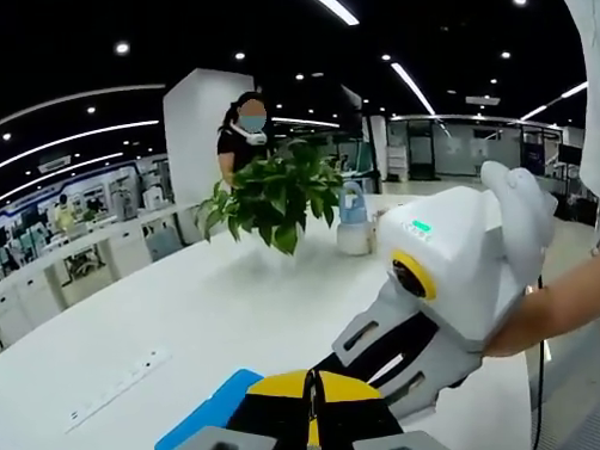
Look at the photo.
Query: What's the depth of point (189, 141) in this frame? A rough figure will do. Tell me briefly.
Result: 10 feet or so.
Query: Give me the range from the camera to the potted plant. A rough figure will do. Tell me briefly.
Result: Roughly 2 feet from the viewpoint.
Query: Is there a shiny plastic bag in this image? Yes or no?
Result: no
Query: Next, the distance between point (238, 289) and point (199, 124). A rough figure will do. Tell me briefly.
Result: Roughly 9 feet in a straight line.
